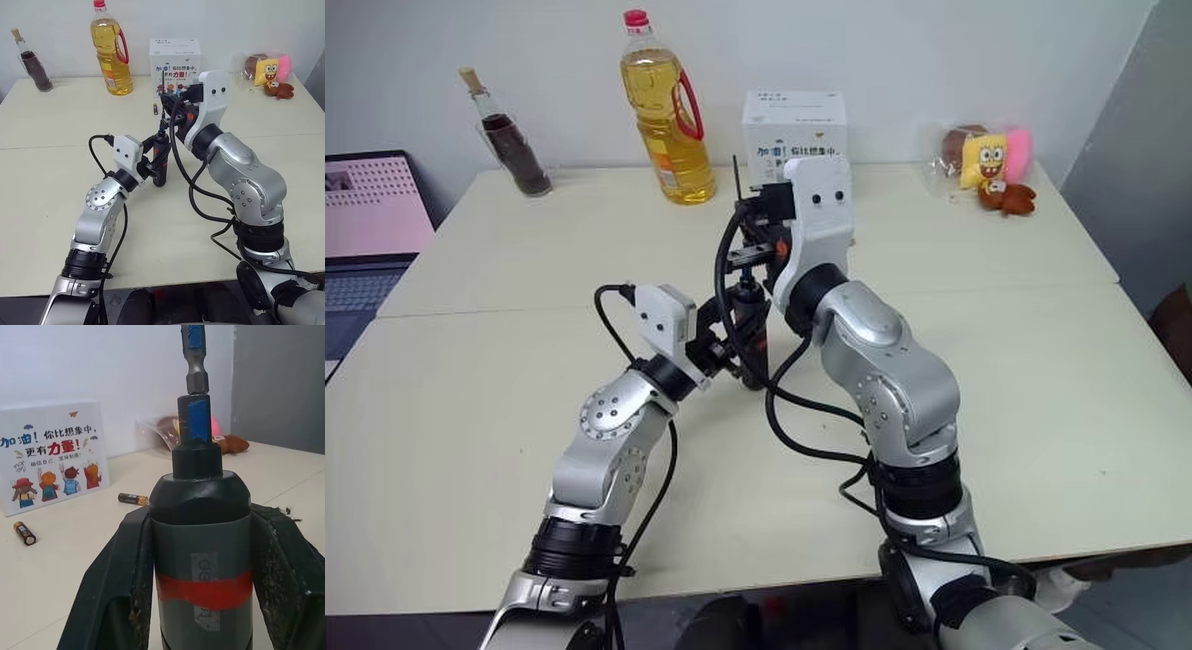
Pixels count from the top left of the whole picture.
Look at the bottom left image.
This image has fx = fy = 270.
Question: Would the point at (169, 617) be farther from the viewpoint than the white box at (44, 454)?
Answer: no

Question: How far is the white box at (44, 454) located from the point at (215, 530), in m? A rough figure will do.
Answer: 0.39 m

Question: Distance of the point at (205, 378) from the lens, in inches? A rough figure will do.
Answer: 3 in

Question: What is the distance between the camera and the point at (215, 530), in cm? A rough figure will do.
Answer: 8 cm

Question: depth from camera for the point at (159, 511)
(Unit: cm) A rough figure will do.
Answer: 8 cm

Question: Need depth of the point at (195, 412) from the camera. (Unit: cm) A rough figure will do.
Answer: 8 cm

